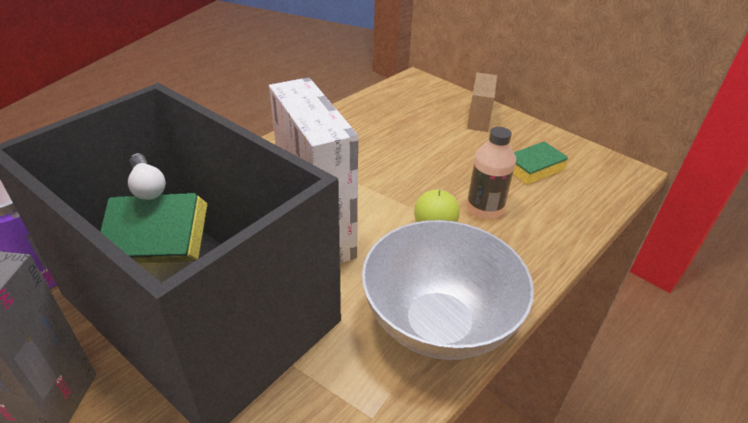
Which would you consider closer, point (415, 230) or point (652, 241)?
point (415, 230)

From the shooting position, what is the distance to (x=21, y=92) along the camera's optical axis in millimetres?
2874

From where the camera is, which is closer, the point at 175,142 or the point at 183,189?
the point at 175,142

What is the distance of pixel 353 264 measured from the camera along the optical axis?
0.728 m

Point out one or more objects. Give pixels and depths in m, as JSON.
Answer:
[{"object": "bulb", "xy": [145, 179], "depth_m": 0.576}, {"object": "bottle", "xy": [491, 175], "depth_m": 0.759}]

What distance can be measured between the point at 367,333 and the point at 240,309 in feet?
0.676

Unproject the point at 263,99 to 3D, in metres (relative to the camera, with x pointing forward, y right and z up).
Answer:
(2.959, -0.621, 0.631)

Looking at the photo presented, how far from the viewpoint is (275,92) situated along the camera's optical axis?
2.228 feet

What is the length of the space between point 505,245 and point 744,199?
228.8 centimetres

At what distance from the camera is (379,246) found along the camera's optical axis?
65.2 cm

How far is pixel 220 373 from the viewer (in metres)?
0.497

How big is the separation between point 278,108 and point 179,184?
182 mm

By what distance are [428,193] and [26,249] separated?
0.515 m

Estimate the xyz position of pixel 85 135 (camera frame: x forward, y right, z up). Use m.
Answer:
(0.596, -0.327, 0.086)

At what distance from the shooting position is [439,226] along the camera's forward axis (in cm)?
68.6

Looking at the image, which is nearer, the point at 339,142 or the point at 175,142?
the point at 339,142

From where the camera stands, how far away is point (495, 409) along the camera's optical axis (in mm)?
1562

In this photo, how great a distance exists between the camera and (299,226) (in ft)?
1.624
